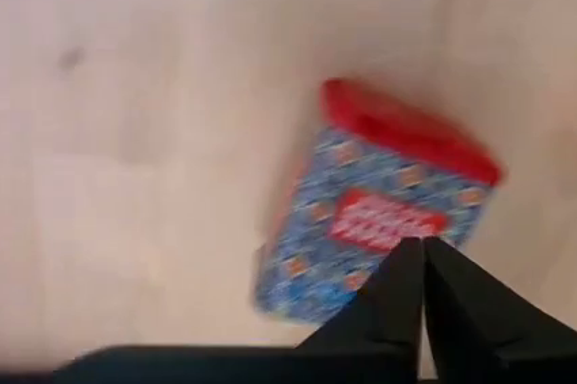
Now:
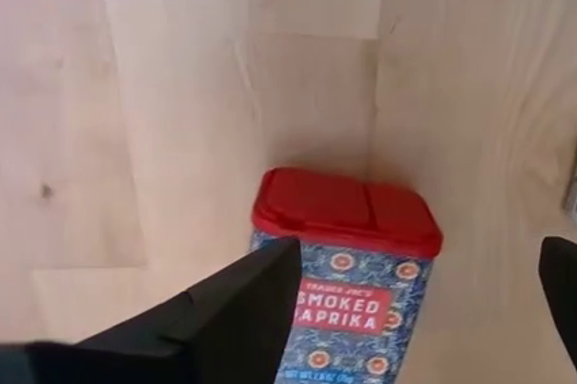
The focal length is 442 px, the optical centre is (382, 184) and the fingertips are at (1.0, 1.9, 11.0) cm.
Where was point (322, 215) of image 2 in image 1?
[397, 125]
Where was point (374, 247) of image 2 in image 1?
[448, 165]
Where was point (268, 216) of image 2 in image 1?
[351, 113]
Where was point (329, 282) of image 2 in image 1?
[388, 198]
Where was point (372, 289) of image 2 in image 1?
[430, 212]
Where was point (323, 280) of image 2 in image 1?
[383, 195]
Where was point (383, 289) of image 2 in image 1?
[440, 214]
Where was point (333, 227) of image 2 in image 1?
[409, 138]
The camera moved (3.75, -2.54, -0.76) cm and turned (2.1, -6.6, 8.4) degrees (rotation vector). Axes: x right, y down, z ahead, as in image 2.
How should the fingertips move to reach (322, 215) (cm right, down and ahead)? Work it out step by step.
In image 1: (397, 125)
Lens distortion: small
Without the rotation = (397, 125) rotated by (-2.1, 6.6, -8.4) degrees = (440, 136)
Parallax in x = 440 - 322 = 118 px
Pixels from centre = 440 - 382 = 58 px
Depth = (focal length × move right - pixels from centre × move ahead) / parallax = (442 × 3.75 - 58 × (-0.76)) / 118 = (1657.5 - (-44.08)) / 118 = 1701.58 / 118 = 14.4 cm
Right of the camera = (x - centre x) × depth / focal length = (322 - 382) × 14.4 / 442 = -2.0 cm
Down from the camera = (y - centre y) × depth / focal length = (215 - 184) × 14.4 / 442 = 1.0 cm
Offset = (right, down, depth) - fingertips = (-2.0, 1.0, 14.4) - (1.0, 1.9, 11.0) = (-3.0, -0.9, 3.4) cm
If I closed now, would that point be between the fingertips? no
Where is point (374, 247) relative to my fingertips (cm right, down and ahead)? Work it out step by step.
In image 1: (448, 165)
Lens distortion: small
Without the rotation = (448, 165) rotated by (-2.1, 6.6, -8.4) degrees = (498, 167)
Parallax in x = 498 - 374 = 124 px
Pixels from centre = 498 - 382 = 116 px
Depth = (focal length × move right - pixels from centre × move ahead) / parallax = (442 × 3.75 - 116 × (-0.76)) / 124 = (1657.5 - (-88.16)) / 124 = 1745.66 / 124 = 14.1 cm
Right of the camera = (x - centre x) × depth / focal length = (374 - 382) × 14.1 / 442 = -0.3 cm
Down from the camera = (y - centre y) × depth / focal length = (247 - 184) × 14.1 / 442 = 2.0 cm
Offset = (right, down, depth) - fingertips = (-0.3, 2.0, 14.1) - (1.0, 1.9, 11.0) = (-1.3, 0.1, 3.1) cm
If I closed now, would that point be between the fingertips? no
